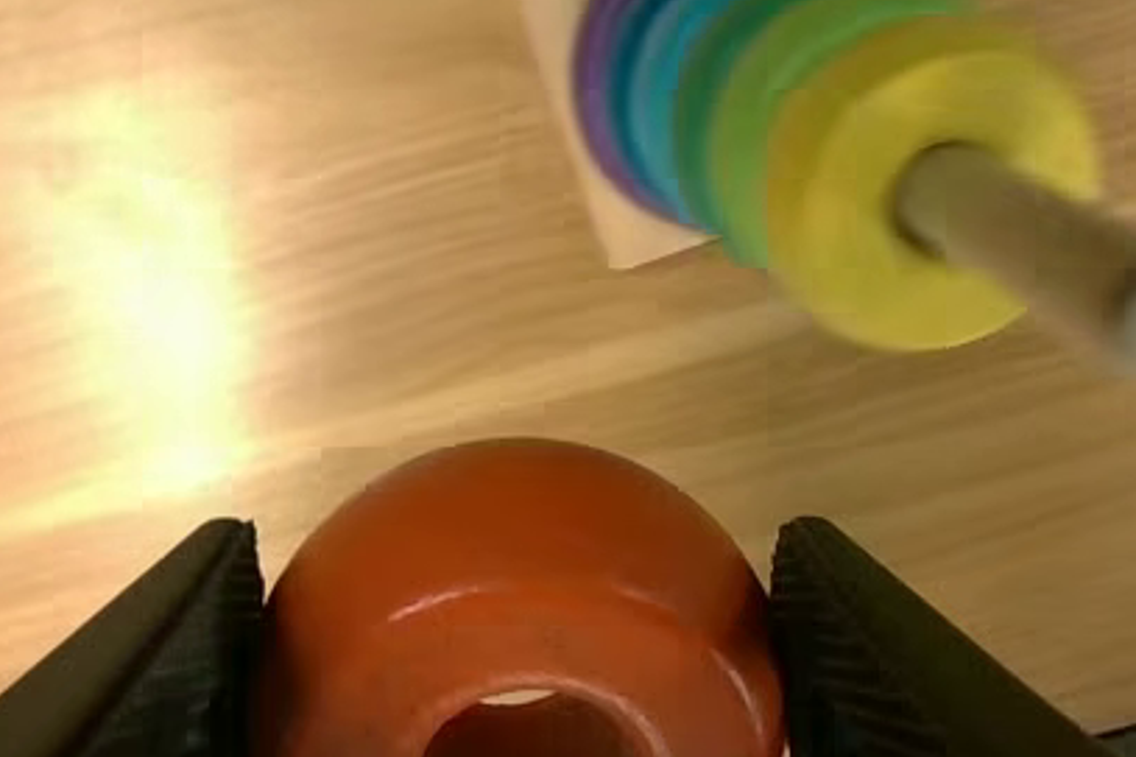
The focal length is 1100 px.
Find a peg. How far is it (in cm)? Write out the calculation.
Position in the image: (1059, 255)
Edges: (1034, 311), (1095, 204)
Apparent size = √((1095 − 1034)² + (311 − 204)²) = 123 px
Actual size ≈ 1.4 cm
Depth = focal length × actual size ÷ apparent size = 1100 × 1.4 ÷ 123 = 12.5 cm
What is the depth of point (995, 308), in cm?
16.1
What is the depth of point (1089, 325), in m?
0.118
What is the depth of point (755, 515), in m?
0.330
